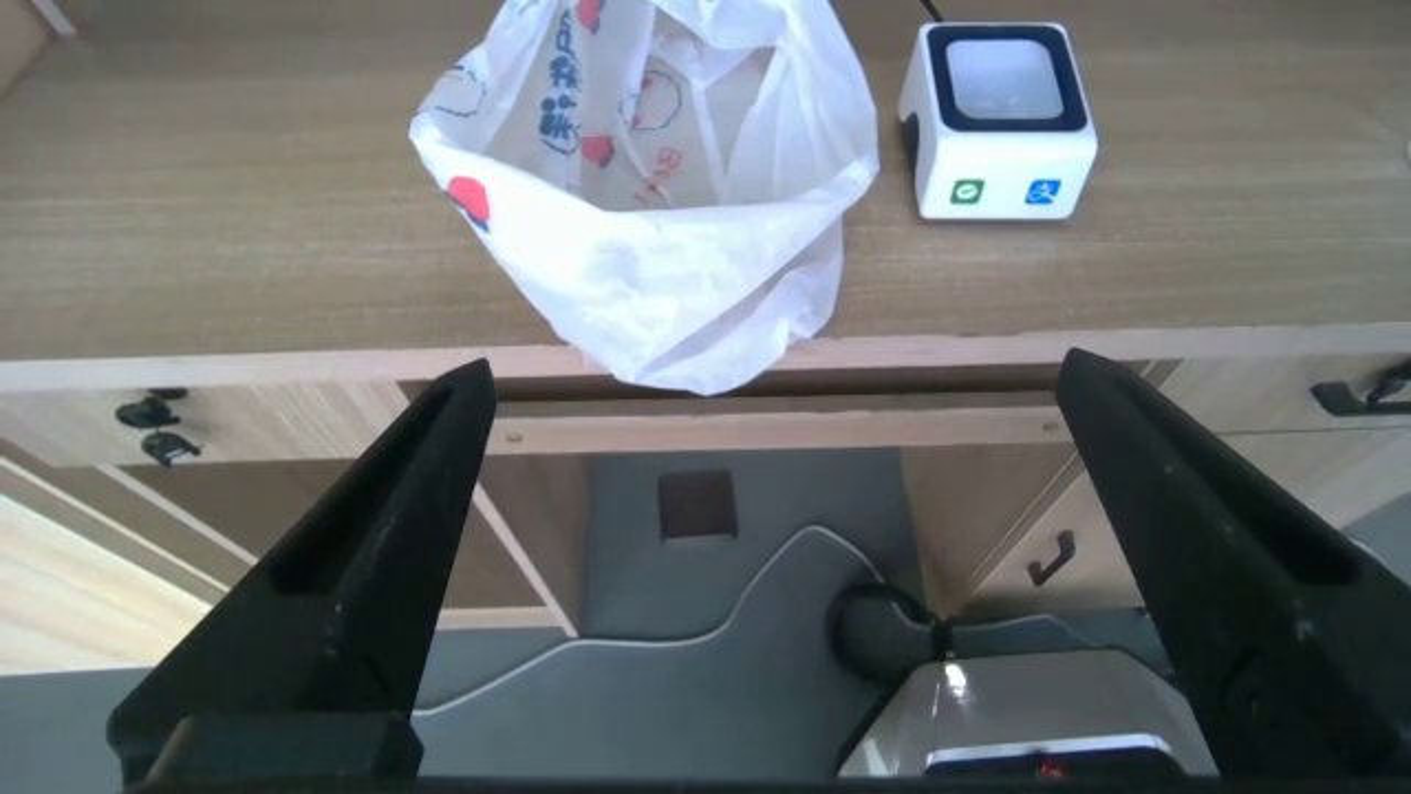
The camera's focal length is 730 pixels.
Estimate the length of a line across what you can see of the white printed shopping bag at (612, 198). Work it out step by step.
Real size ≈ 22.3 cm
Opposite edges: (450, 198), (858, 198)
Size in pixels = 858 - 450 = 408 px
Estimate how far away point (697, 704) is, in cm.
98.8
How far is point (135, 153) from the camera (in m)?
0.502
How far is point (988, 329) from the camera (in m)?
0.411
